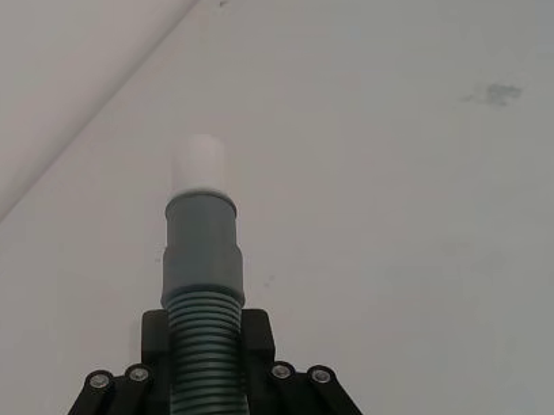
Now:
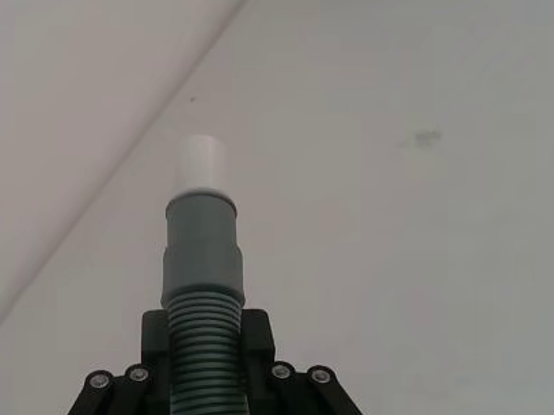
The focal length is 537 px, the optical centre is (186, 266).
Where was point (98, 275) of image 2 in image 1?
[126, 222]
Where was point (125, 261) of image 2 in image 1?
[158, 208]
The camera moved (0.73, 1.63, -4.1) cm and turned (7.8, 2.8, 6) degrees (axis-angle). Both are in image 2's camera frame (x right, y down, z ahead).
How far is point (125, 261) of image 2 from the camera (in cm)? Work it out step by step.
Same point in image 1: (158, 208)
Lens distortion: small
With the camera's turn undone = (158, 208) rotated by (-7.8, -2.8, -6) degrees = (130, 286)
Disparity in y = 286 - 261 = 25 px
Pixels from centre = 286 - 266 = 20 px
Depth = (focal length · move down - pixels from centre · move ahead) / disparity = (537 · 1.63 - 20 · (-4.1)) / 25 = (875.31 - (-82)) / 25 = 957.31 / 25 = 38.3 cm
